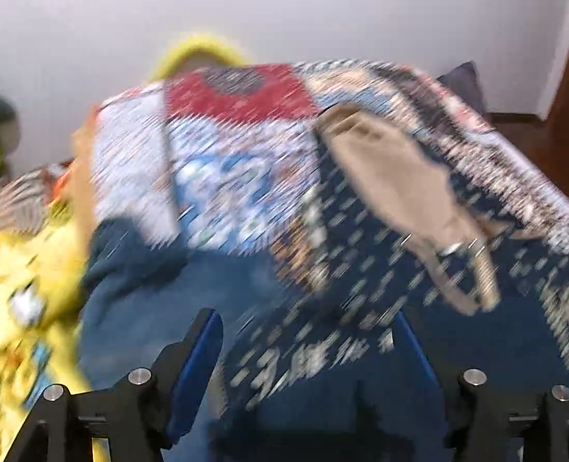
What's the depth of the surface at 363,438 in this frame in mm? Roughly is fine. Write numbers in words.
one hundred ninety millimetres

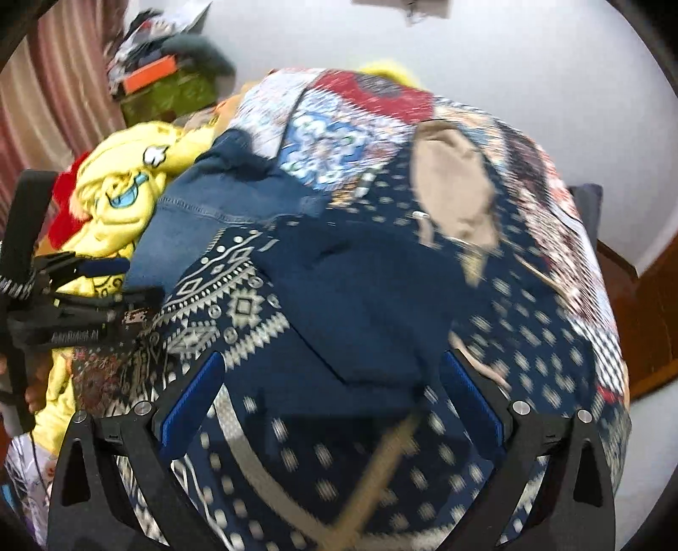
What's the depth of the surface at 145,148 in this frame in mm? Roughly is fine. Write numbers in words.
three hundred two millimetres

